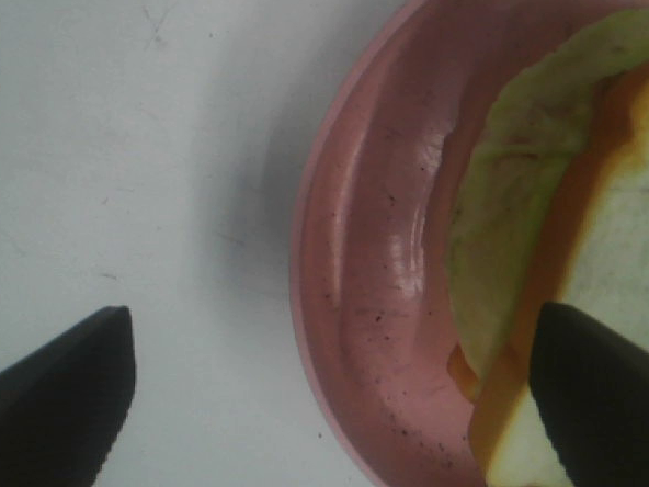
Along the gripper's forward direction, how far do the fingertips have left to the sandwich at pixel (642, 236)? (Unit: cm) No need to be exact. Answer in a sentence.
The axial distance from the jaws to the sandwich at pixel (642, 236) is 3 cm.
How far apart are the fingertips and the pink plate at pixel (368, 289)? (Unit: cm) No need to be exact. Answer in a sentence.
The gap from the gripper tips to the pink plate at pixel (368, 289) is around 7 cm.
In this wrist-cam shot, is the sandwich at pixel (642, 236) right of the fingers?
Yep.
